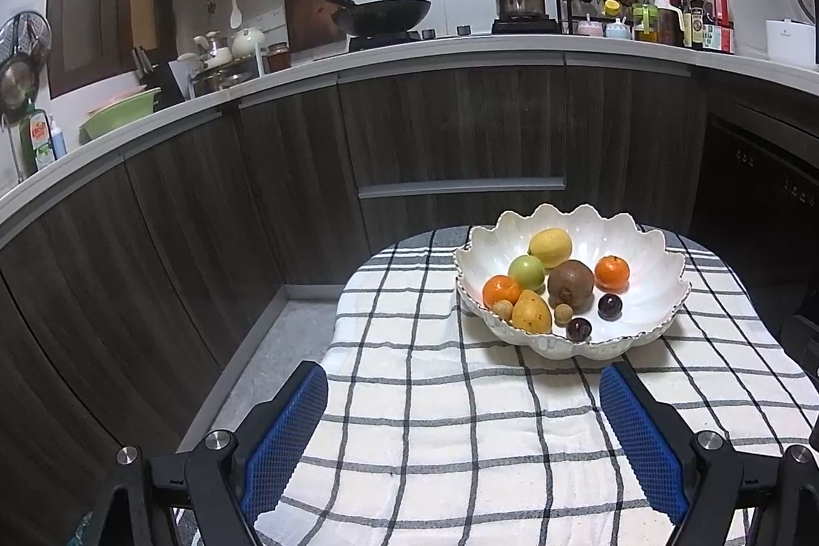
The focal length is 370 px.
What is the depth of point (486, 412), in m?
0.327
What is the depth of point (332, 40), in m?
1.229
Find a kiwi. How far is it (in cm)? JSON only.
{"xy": [572, 280], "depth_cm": 40.6}
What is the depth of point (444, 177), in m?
0.985
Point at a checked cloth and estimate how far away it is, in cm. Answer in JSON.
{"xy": [462, 487], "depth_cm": 26.0}
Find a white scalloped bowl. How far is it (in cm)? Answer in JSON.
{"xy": [657, 291], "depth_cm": 40.7}
